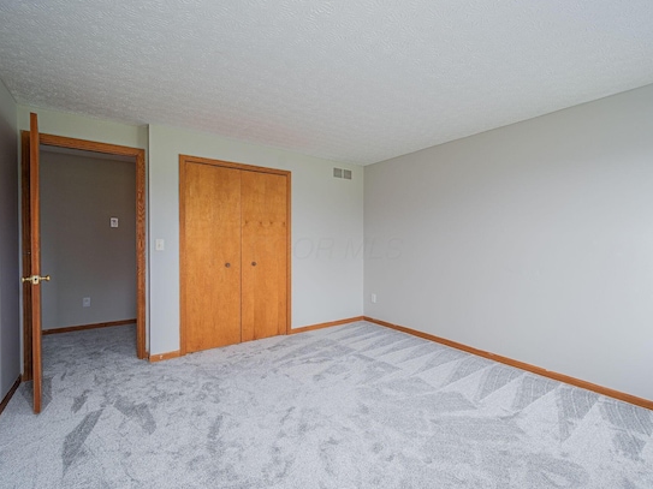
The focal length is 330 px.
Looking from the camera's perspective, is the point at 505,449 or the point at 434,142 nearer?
the point at 505,449

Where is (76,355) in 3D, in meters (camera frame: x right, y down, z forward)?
(-2.60, 1.15, 3.45)

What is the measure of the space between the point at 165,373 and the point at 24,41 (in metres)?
2.59

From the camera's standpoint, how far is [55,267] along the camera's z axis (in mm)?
4308

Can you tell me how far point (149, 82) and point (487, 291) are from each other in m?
3.52

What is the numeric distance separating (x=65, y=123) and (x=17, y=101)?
33cm

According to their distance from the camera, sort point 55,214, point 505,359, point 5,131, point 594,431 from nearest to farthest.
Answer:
1. point 594,431
2. point 5,131
3. point 505,359
4. point 55,214

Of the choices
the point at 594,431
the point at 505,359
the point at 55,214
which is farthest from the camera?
the point at 55,214

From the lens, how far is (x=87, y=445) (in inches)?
77.1

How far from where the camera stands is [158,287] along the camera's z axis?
335 centimetres

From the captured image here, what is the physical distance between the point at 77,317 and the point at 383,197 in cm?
444

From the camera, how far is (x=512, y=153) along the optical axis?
3220mm

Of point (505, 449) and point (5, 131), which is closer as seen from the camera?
point (505, 449)

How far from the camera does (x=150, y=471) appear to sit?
5.72ft

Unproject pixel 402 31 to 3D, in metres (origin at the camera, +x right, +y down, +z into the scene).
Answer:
(0.41, -1.14, 1.80)

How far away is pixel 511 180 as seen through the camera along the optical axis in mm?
3243

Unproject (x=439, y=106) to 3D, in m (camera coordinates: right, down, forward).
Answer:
(0.94, -1.15, 2.78)

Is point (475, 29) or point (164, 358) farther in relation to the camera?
point (164, 358)

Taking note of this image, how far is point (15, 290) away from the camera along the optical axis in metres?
2.73

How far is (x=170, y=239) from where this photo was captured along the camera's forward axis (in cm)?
341

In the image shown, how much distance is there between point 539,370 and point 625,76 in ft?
7.91

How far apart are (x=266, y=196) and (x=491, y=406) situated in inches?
121

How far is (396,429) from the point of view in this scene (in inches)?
84.6
